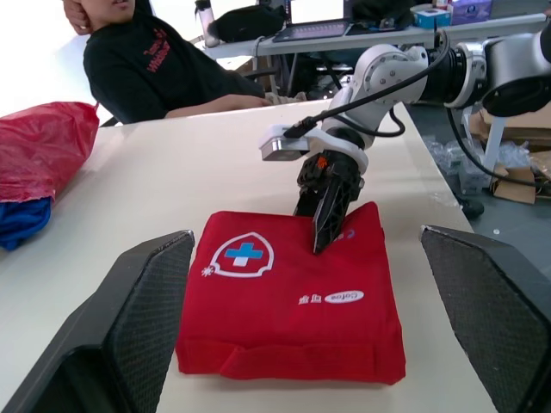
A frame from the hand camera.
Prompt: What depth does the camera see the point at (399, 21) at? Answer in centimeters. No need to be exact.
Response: 137

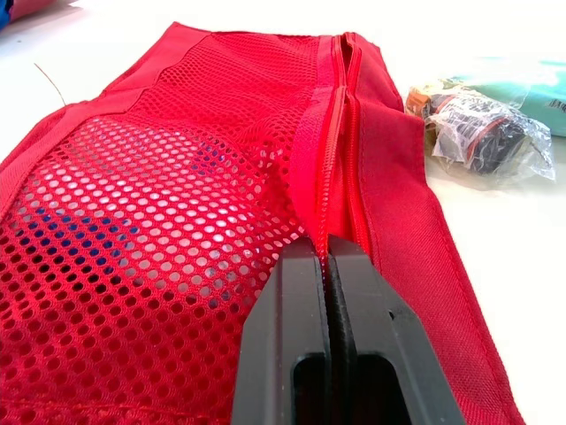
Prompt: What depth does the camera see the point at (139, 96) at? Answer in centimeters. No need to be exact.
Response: 18

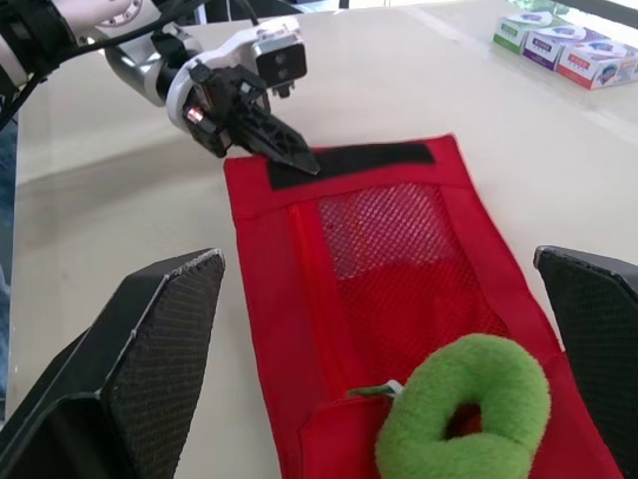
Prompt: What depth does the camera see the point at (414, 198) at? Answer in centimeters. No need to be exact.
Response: 34

